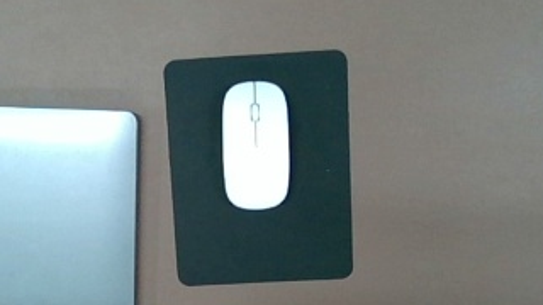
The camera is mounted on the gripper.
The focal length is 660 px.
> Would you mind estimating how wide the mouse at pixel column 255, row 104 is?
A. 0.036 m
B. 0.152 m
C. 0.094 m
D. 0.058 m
D
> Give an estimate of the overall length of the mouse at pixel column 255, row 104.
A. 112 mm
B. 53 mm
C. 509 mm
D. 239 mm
A
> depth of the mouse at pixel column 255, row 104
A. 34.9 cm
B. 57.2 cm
B
